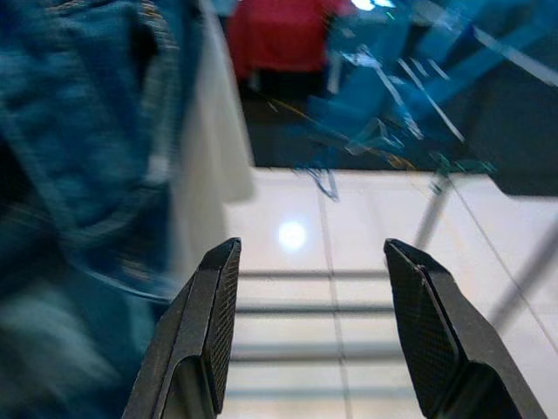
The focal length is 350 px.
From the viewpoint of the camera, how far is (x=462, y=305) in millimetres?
77

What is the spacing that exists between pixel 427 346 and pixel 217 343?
0.156ft

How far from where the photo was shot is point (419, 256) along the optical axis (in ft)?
0.305

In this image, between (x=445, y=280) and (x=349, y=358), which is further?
(x=349, y=358)

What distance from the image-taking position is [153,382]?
0.205 ft

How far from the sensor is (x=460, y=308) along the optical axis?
0.249ft

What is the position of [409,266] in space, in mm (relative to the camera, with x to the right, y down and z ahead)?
(34, 16, 91)

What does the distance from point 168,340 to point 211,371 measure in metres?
0.011

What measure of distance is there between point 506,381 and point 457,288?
22mm

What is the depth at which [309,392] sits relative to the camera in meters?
0.770

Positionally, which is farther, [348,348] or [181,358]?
[348,348]

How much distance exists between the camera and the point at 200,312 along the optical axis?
77 mm

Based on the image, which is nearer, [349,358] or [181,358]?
[181,358]

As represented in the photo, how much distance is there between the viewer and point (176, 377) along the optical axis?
0.213 feet

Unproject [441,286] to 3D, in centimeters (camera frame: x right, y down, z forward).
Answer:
(3.8, 1.9, 8.1)

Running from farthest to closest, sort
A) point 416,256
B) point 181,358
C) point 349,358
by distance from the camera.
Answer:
point 349,358 > point 416,256 > point 181,358

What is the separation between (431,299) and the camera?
79 millimetres

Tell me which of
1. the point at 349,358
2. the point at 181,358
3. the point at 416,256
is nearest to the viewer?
the point at 181,358

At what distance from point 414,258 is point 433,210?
751mm

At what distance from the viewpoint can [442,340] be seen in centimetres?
7.3

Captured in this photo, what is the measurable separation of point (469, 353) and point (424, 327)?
0.015 metres

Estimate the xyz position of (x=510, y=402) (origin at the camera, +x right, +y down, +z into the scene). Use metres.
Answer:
(0.041, 0.036, 0.063)

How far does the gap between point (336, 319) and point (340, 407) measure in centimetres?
19.3
